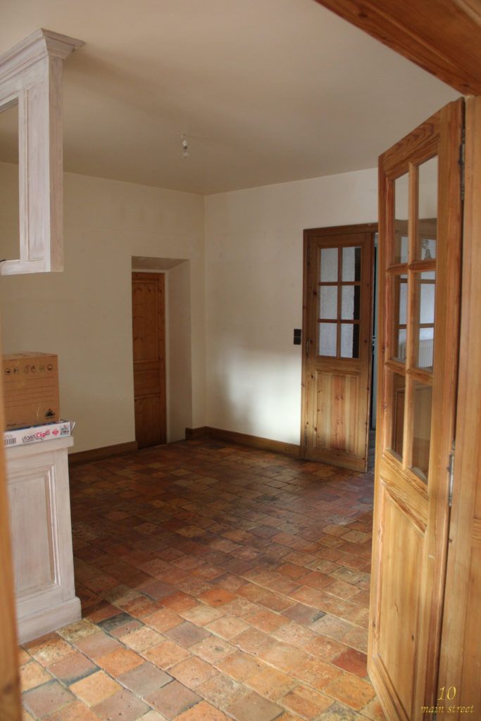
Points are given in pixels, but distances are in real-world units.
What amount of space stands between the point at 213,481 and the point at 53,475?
103 inches

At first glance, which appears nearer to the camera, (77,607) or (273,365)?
(77,607)

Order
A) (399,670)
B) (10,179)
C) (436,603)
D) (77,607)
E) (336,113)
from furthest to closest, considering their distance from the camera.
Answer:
(10,179) → (336,113) → (77,607) → (399,670) → (436,603)

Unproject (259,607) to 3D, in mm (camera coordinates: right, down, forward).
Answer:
(110, 1425, 3176)

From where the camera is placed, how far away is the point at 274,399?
6.40 meters

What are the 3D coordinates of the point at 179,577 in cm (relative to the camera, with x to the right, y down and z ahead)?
(-39, 138, 352)

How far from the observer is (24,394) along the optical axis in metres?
2.78

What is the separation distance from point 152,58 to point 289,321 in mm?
3642

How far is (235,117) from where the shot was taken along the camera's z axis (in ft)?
12.6

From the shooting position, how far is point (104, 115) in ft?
12.3

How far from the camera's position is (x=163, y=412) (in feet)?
23.8

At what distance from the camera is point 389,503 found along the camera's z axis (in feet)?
7.41

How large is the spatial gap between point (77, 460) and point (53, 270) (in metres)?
3.69

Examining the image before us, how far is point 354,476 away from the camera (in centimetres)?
557

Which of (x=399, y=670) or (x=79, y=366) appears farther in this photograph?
(x=79, y=366)

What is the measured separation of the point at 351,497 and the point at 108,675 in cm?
287

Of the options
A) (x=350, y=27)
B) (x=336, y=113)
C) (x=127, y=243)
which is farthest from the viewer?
(x=127, y=243)

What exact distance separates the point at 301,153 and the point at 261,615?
368 centimetres

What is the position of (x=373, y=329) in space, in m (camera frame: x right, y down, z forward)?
(1.37, -0.31, 5.64)

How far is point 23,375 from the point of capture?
2748 mm

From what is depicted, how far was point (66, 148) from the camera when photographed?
15.1 ft

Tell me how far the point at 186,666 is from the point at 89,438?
11.8 feet

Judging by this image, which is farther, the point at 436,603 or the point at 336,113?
the point at 336,113
